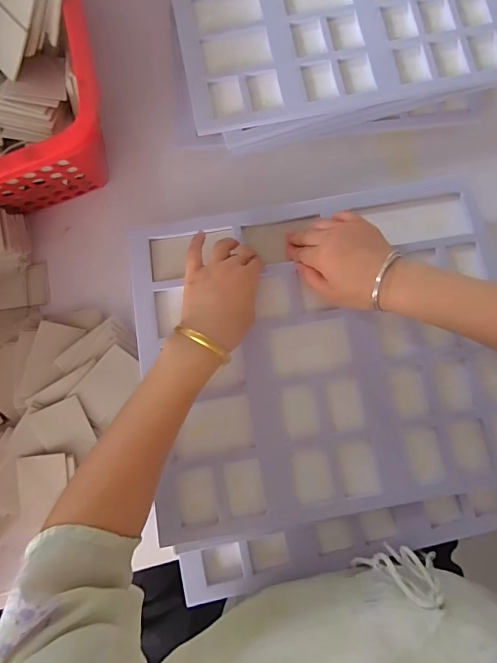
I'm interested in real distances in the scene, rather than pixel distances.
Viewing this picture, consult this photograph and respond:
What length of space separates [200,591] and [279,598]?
8.9cm

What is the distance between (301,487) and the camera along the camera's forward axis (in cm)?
43.0

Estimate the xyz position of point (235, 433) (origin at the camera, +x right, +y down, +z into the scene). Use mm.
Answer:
(-14, 107, 434)

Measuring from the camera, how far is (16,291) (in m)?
0.500

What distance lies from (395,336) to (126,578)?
344 millimetres

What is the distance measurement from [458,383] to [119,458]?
0.362 meters

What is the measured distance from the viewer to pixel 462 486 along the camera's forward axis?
0.431 meters

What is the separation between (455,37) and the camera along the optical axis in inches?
18.39

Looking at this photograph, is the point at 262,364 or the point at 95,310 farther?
the point at 95,310

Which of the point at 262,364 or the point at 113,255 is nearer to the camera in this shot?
the point at 262,364

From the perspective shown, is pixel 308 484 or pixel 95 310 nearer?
pixel 308 484

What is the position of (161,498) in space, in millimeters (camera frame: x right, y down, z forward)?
(-91, 171, 425)

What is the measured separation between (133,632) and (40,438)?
233 millimetres

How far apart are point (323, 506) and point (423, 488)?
0.349 ft

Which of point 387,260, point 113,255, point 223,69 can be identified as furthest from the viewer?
point 113,255

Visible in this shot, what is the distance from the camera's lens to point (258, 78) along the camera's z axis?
0.467 m

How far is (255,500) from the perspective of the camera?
1.394 feet

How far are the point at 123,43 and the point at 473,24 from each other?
481 mm

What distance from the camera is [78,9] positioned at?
364 mm

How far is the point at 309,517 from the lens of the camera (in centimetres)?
42.7

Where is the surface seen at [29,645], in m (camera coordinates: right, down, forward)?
(-0.139, 0.196, 0.267)

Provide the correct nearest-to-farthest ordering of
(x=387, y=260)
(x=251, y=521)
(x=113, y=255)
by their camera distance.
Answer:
1. (x=387, y=260)
2. (x=251, y=521)
3. (x=113, y=255)

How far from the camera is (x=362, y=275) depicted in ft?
1.205
